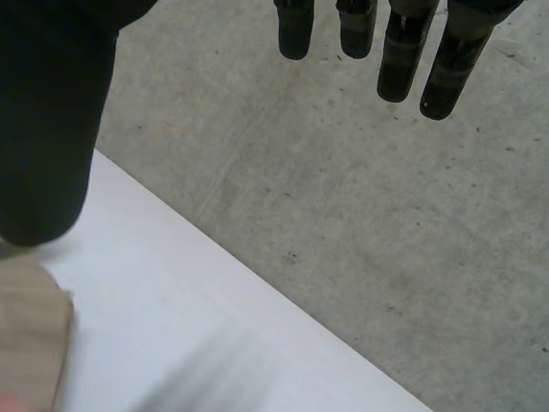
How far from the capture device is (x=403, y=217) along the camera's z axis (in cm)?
66.5

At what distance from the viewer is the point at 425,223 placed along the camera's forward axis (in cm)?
65.5

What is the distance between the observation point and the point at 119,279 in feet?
1.691

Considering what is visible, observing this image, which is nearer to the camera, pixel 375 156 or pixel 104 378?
pixel 104 378

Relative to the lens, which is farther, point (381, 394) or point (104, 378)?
point (381, 394)

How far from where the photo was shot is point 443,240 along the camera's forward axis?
2.133ft

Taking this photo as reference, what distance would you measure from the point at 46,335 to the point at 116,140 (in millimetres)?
565

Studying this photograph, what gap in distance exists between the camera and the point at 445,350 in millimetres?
670

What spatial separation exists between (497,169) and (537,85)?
14.0 cm

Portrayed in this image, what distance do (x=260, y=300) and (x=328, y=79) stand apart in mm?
415

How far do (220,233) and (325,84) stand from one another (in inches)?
13.92

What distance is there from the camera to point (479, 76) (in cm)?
60.5

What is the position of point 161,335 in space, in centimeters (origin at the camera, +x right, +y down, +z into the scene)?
(-13.9, 16.0, 46.5)

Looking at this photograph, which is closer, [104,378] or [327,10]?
[104,378]

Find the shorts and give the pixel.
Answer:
(18,340)

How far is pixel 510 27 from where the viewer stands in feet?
1.918

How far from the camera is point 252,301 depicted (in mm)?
654

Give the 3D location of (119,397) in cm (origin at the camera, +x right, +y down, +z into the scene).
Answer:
(-15.1, 18.6, 36.6)
